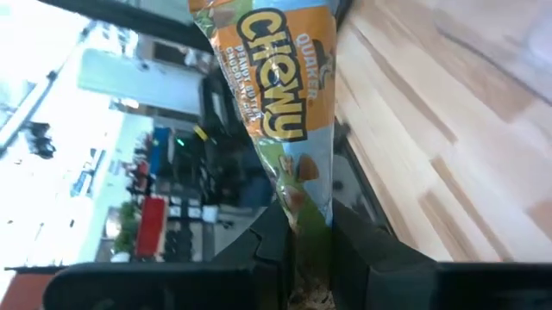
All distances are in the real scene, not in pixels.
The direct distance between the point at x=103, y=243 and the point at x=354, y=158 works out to 362.8 cm.
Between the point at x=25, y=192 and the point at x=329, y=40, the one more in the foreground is the point at x=329, y=40.
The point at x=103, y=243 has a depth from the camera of 322.5 cm.
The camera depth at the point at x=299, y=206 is 7.8 cm.
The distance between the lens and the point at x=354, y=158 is 48.3 cm.
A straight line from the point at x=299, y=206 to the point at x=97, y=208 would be 391.2 cm long.
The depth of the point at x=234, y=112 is 79.3 cm.
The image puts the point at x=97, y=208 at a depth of 329.1 cm.
